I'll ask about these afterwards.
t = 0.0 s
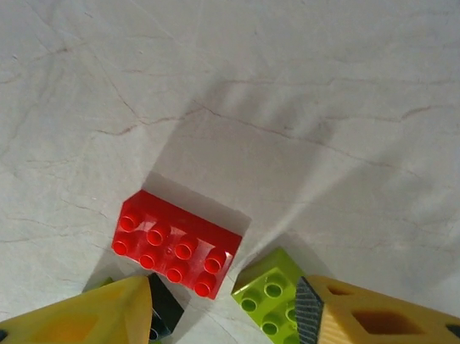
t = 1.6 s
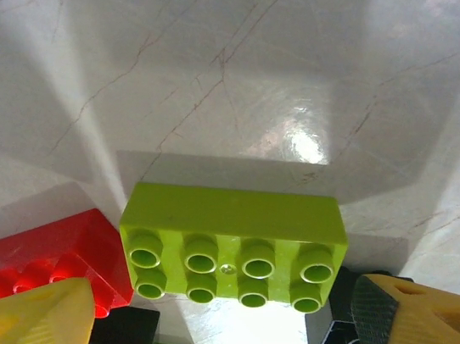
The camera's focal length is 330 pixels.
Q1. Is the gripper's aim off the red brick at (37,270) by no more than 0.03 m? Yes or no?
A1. No

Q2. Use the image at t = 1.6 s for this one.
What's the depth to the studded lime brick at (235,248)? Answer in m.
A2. Approximately 0.094 m

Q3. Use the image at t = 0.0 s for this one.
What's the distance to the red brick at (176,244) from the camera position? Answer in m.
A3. Approximately 0.170 m

